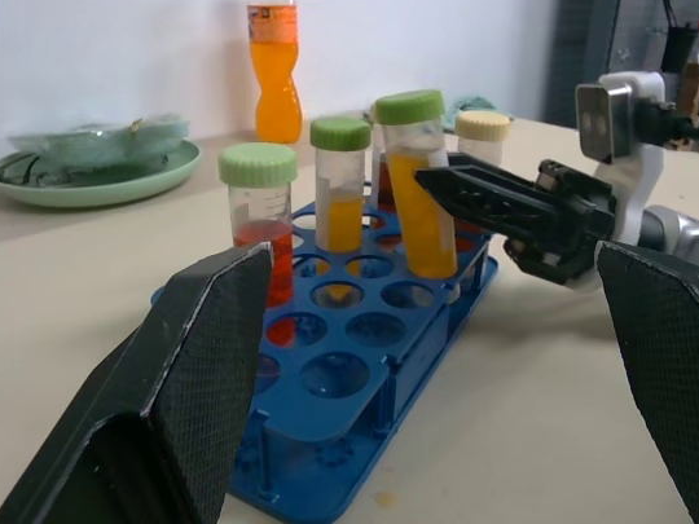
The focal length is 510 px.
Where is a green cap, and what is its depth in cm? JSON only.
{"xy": [253, 164], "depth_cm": 21.8}
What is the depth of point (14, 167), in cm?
49.6
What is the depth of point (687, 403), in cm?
7.1
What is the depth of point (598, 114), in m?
0.26
